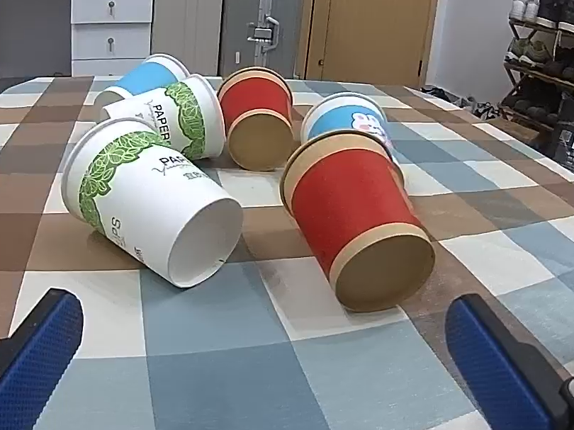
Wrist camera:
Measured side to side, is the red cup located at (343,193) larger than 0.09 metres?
no
